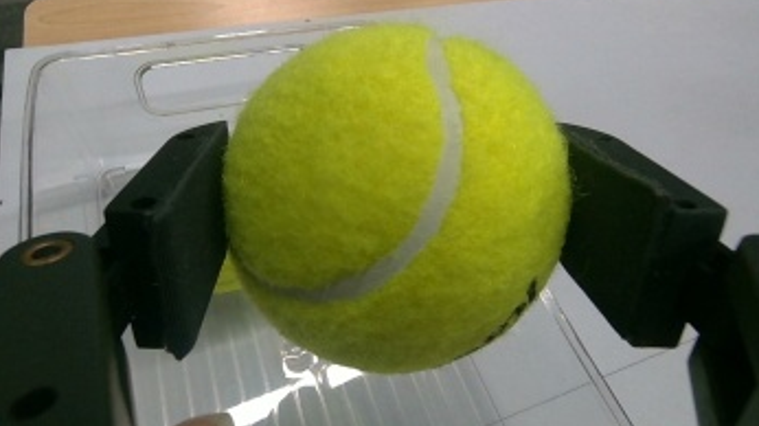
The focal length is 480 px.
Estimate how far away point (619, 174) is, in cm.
8.4
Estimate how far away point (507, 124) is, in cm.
8.1
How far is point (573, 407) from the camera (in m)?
0.212
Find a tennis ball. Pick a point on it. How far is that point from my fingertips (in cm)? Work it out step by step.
Where the fingertips would meet: at (378, 177), depth: about 10.8 cm
Tennis ball: at (398, 189), depth: about 7.6 cm
Ahead = object depth - fingertip depth = 7.6 - 10.8 = -3.2 cm
Right of the fingertips: about 0.2 cm
Down from the fingertips: about 0.3 cm
Straight-line distance = sqrt(ahead^2 + right^2 + down^2) = sqrt((-3.2)^2 + 0.2^2 + 0.3^2) = 3.2 cm
